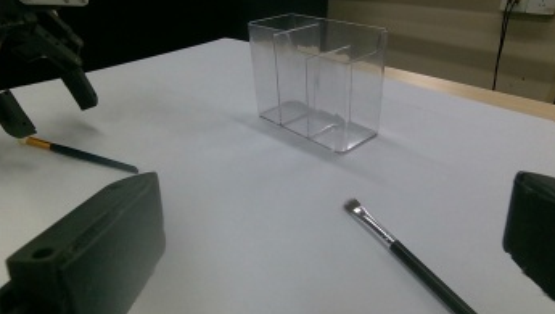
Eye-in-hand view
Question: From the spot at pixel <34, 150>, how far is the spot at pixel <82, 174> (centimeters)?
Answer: approximately 8.4 centimeters

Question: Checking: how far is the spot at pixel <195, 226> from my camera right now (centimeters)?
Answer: approximately 24.8 centimeters

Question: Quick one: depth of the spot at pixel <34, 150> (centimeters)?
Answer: approximately 35.9 centimeters

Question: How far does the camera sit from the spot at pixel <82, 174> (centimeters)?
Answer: approximately 31.6 centimeters

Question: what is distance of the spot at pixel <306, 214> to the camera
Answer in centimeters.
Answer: approximately 24.7 centimeters

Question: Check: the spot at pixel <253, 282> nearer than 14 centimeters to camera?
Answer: no

